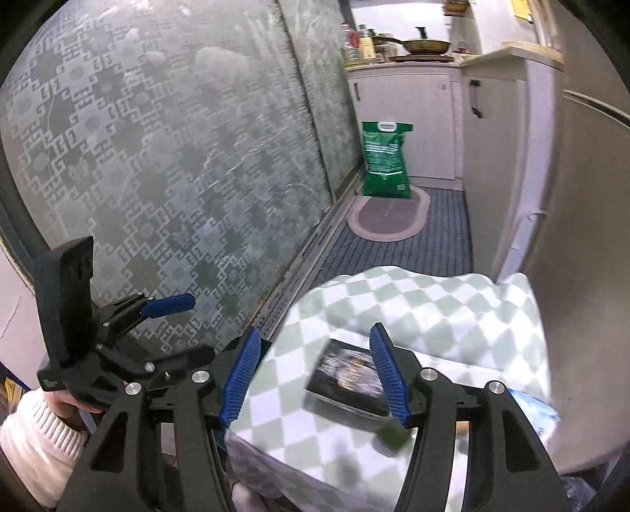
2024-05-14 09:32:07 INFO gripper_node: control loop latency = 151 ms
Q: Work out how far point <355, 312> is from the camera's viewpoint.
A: 9.8 inches
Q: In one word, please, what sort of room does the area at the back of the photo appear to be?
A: Kitchen
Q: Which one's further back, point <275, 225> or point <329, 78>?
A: point <329, 78>
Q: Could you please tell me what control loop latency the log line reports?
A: The log line reports a control loop latency of 151 ms.
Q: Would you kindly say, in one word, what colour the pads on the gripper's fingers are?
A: Blue
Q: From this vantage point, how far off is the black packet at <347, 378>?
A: 7.1 inches
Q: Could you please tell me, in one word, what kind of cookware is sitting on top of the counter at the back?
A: Pan
